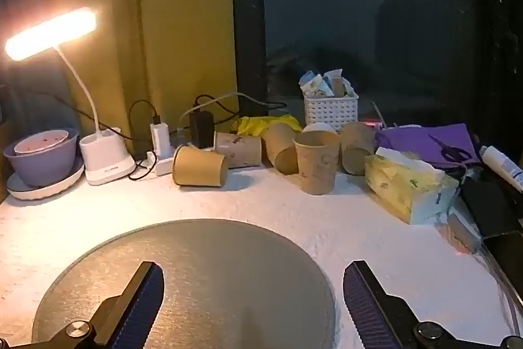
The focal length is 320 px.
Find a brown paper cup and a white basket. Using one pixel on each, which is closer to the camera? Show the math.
Brown paper cup: at (316, 148), depth ≈ 44.3 cm
White basket: at (337, 112), depth ≈ 57.8 cm
Depths: 44.3 < 57.8
Closer to the camera: brown paper cup
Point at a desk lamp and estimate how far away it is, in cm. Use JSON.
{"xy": [105, 155], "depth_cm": 59.1}
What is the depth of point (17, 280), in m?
0.315
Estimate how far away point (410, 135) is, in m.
0.570
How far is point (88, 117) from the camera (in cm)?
58.6
